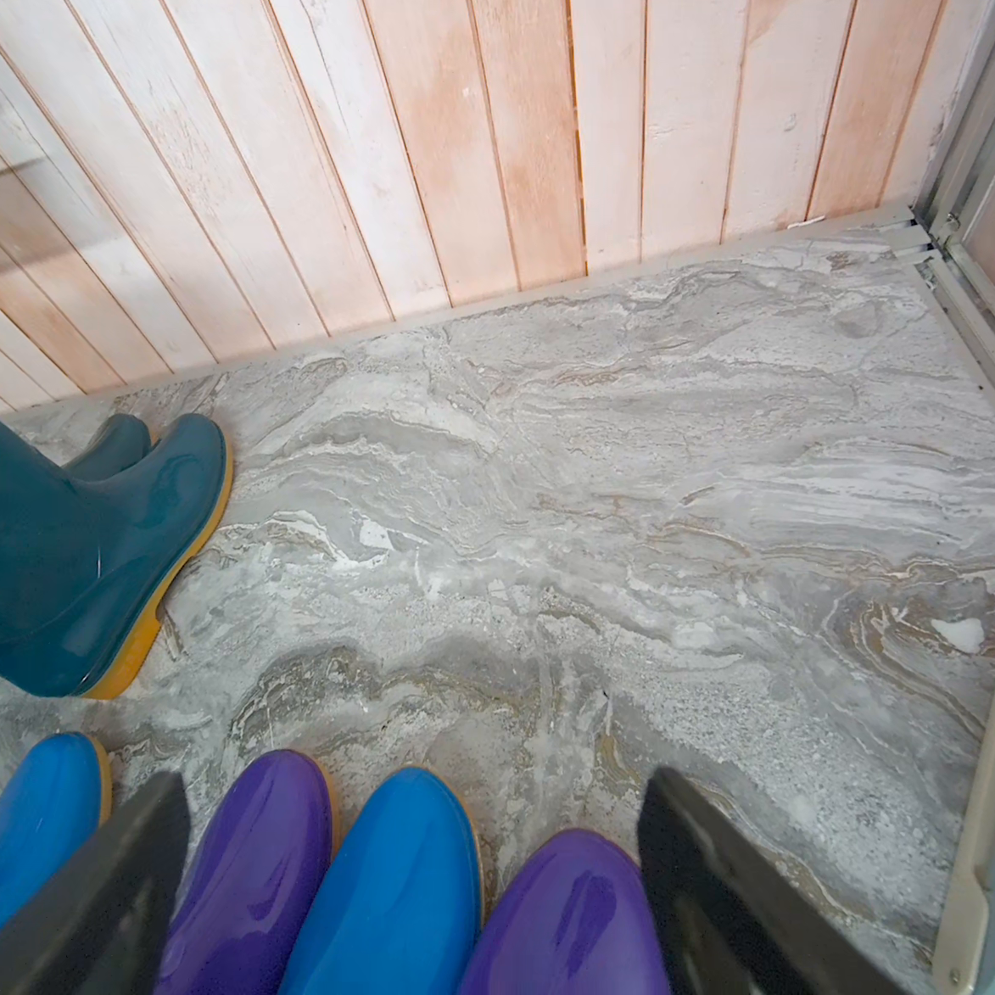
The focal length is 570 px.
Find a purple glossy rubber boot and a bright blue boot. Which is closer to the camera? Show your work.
Purple glossy rubber boot: at (260, 865), depth ≈ 30.9 cm
Bright blue boot: at (391, 929), depth ≈ 27.4 cm
Compare the depths: 27.4 < 30.9
Answer: bright blue boot
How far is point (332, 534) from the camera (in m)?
0.470
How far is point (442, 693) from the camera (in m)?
0.376
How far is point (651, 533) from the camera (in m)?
0.385
